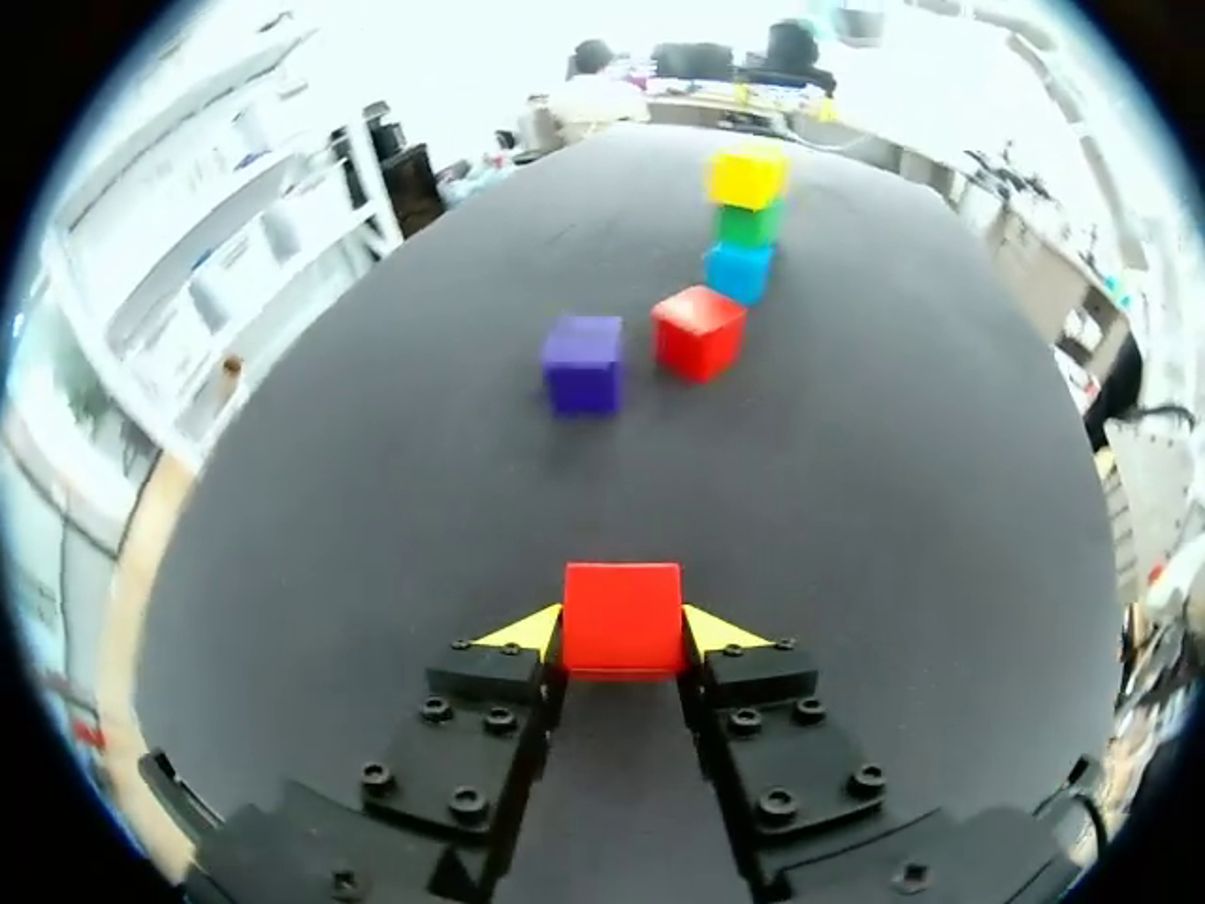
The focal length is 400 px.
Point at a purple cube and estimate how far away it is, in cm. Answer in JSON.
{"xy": [584, 347], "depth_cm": 15.8}
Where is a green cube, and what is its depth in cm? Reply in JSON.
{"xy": [742, 226], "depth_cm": 19.0}
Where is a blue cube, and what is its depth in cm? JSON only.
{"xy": [735, 272], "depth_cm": 20.3}
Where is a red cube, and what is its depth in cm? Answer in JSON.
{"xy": [697, 321], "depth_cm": 16.5}
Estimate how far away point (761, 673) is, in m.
0.066
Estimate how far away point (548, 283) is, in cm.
24.1
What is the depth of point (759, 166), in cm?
15.3
